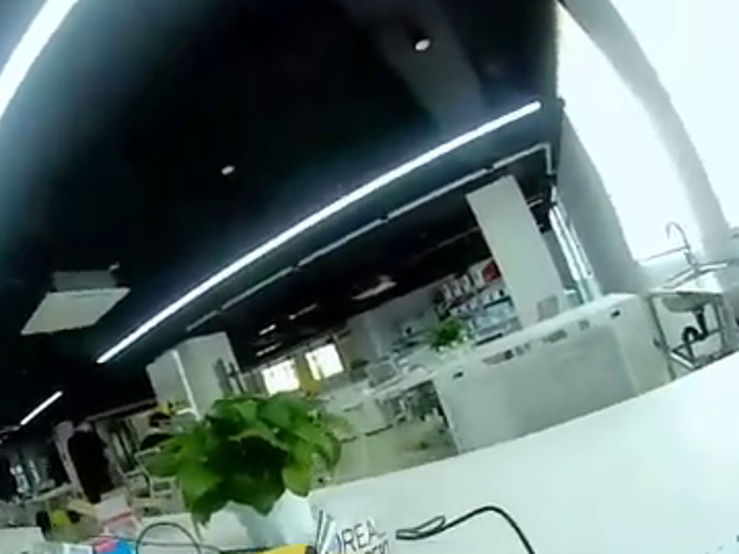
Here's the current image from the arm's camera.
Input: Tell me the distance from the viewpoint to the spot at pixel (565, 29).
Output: About 2.55 m.
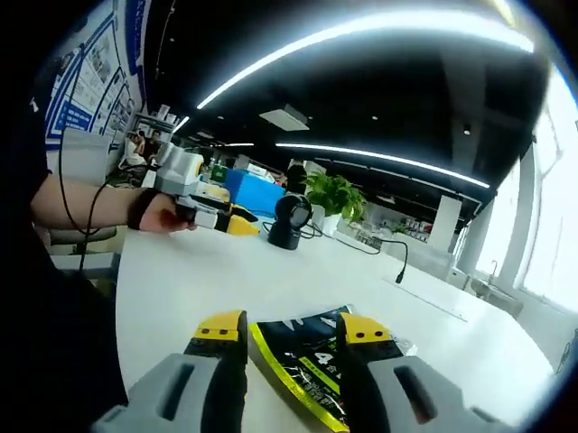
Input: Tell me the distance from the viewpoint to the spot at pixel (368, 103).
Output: About 2.51 m.
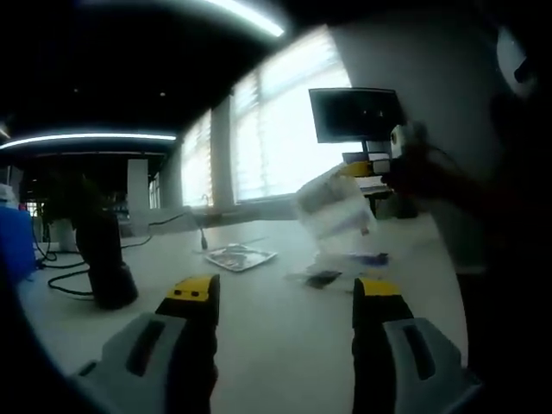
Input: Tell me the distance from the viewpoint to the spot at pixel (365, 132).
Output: About 0.80 m.
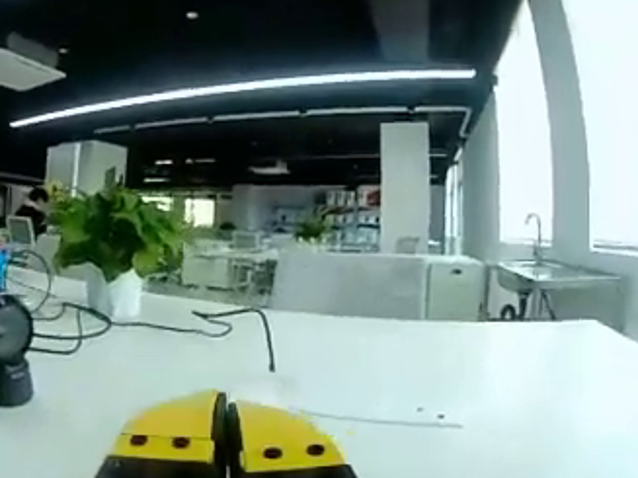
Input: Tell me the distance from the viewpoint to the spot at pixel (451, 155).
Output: About 5.91 m.
